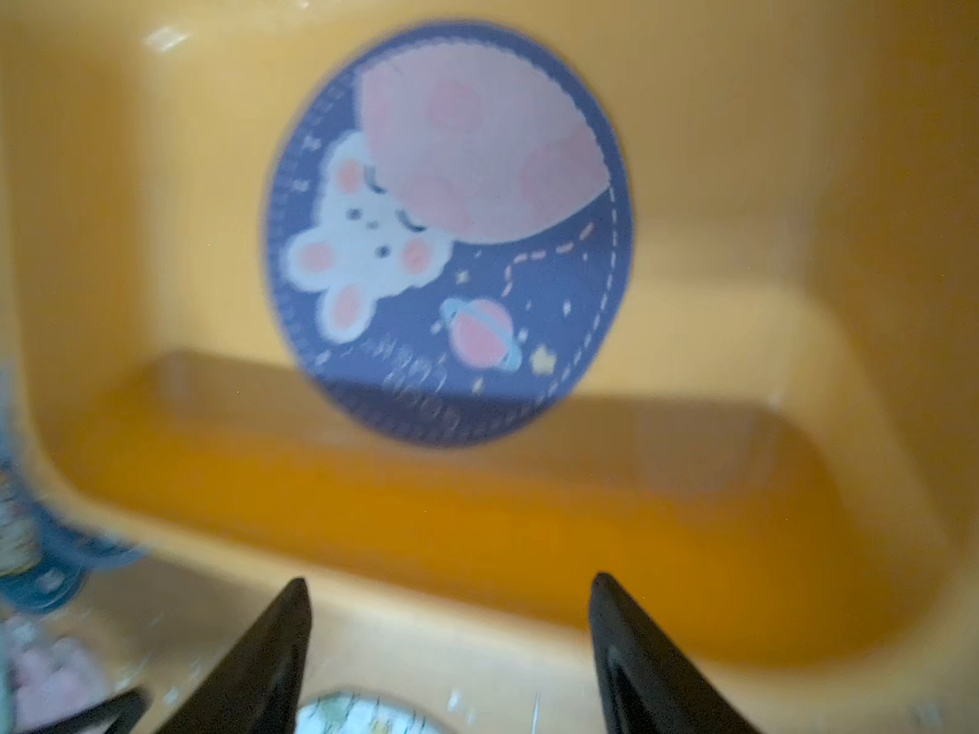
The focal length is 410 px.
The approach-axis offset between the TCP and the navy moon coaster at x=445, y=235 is 133 millimeters.
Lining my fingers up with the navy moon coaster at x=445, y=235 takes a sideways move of 3 millimeters to the right.
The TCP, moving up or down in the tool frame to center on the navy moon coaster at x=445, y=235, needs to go 53 millimeters up.
